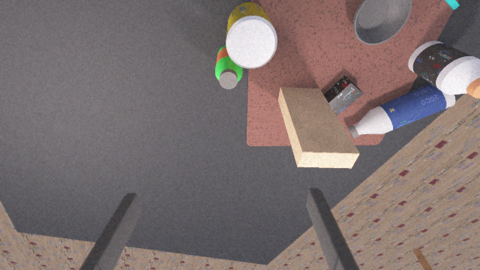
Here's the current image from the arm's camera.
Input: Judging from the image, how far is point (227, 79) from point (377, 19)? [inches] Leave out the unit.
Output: 11.5
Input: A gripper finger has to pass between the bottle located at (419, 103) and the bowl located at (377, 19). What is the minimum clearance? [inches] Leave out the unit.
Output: 5.9
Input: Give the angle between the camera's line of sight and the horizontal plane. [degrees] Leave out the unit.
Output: 50
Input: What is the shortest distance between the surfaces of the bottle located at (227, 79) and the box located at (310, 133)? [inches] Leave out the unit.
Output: 4.1
